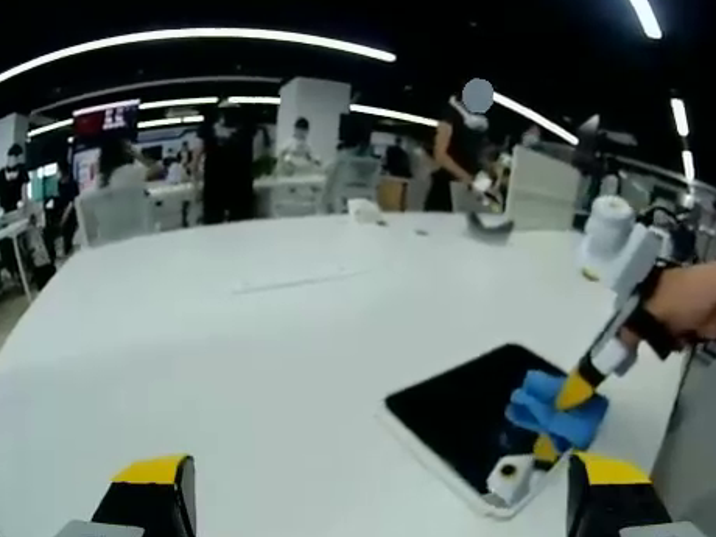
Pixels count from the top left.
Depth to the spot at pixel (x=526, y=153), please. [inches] Roughly 47.6 in.
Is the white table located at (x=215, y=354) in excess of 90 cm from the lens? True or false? False.
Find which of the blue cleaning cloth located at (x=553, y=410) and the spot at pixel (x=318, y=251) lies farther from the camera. The spot at pixel (x=318, y=251).
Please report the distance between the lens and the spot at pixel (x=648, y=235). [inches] Roughly 7.5 in.
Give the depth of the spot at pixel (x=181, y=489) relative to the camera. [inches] Roughly 2.9 in.
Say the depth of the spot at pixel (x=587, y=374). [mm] Roughly 230 mm.
